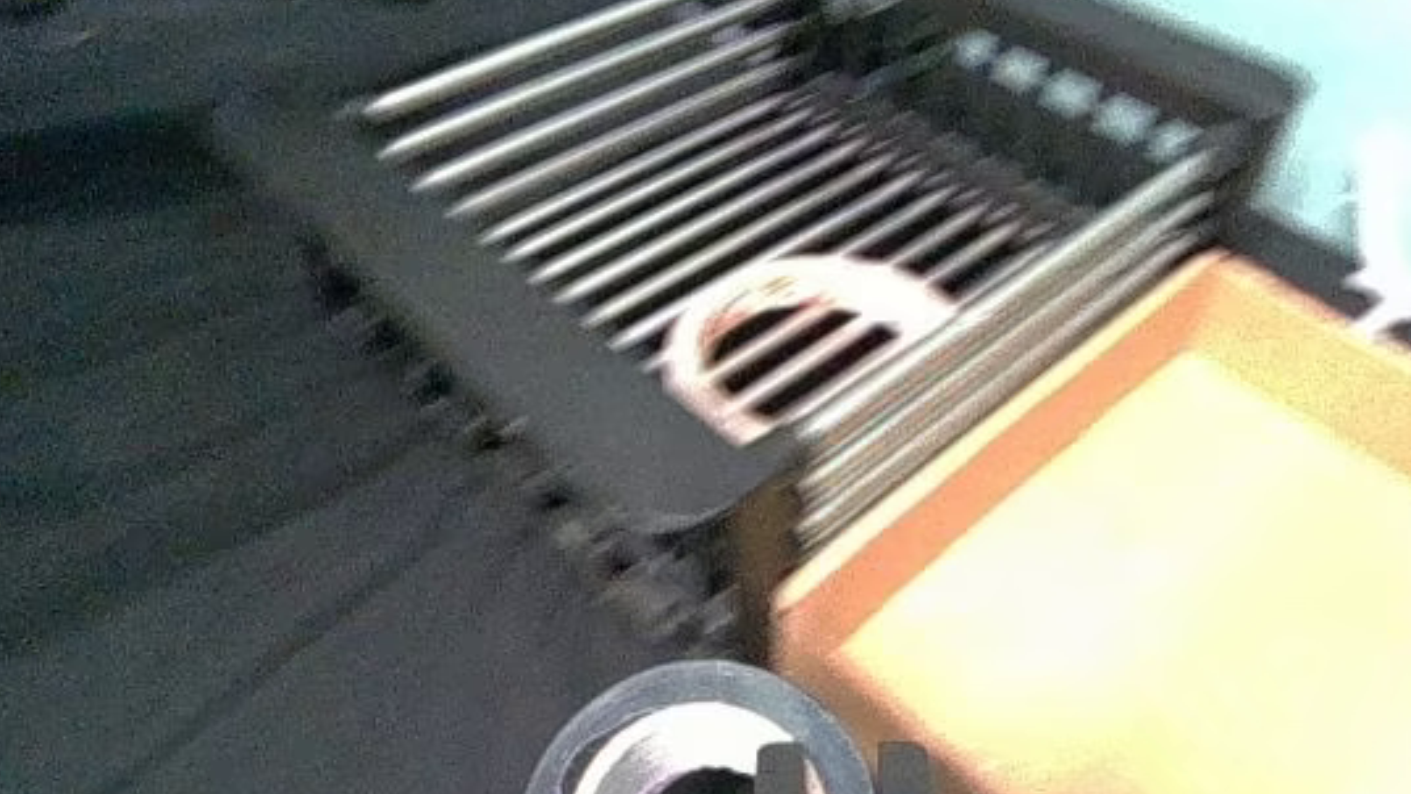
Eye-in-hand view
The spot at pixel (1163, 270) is 41 millimeters above the work surface.
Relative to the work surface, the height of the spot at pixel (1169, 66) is 86 millimeters.
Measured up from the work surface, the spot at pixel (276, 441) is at 0 millimeters.
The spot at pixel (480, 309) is 87 millimeters above the work surface.
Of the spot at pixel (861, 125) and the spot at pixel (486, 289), the spot at pixel (861, 125) is lower.
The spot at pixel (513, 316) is 87 millimeters above the work surface.
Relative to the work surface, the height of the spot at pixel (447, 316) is 87 millimeters.
